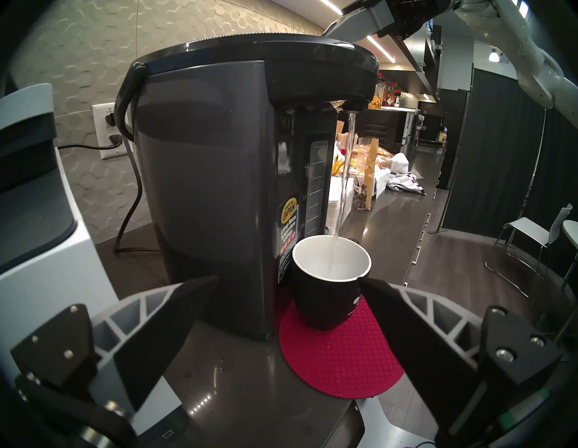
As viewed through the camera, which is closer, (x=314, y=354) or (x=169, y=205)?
(x=169, y=205)

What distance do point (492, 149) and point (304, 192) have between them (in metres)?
2.20

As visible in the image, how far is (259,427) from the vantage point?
18.6cm

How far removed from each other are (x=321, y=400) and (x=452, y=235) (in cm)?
230.8

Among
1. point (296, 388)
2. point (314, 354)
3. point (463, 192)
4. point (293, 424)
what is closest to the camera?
point (293, 424)

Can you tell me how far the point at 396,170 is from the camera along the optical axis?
32.90 inches

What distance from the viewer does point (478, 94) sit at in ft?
4.66

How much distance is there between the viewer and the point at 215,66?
152 mm

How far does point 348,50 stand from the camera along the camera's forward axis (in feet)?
0.50

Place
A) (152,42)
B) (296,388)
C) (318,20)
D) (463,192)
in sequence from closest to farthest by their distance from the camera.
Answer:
(296,388), (152,42), (318,20), (463,192)

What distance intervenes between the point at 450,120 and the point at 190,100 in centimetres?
317.9

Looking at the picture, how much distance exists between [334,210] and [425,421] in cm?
89.3

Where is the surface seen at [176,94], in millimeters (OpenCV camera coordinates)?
(-92, -107, 168)

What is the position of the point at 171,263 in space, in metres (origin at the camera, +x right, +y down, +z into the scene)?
(-0.144, 0.051, 0.264)

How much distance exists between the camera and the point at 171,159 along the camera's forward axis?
0.20 meters

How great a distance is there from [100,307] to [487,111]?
2381 mm

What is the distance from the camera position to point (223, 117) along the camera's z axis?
0.17 metres

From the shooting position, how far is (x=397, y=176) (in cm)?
82.5

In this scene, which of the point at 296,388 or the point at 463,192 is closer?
the point at 296,388

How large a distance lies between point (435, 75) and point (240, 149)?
2.14 metres

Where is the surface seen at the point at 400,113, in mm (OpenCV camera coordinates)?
(475, -457, 858)

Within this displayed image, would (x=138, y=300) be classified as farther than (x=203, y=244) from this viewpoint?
No

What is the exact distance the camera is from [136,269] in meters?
0.39
